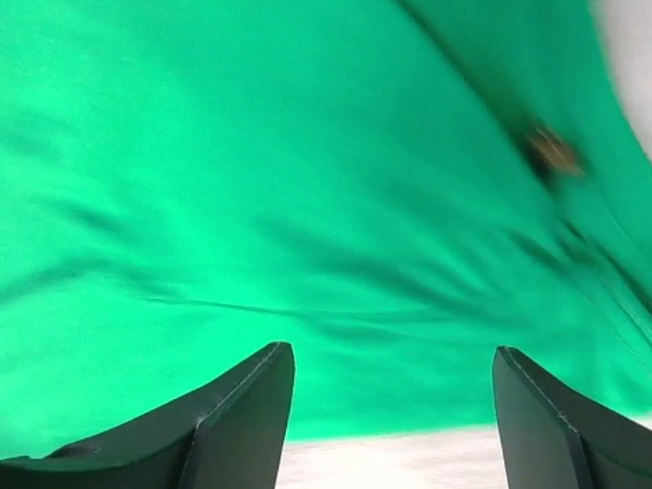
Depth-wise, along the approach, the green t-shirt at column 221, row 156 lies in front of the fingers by 0.09 m.
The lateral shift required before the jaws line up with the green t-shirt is 0.06 m left.
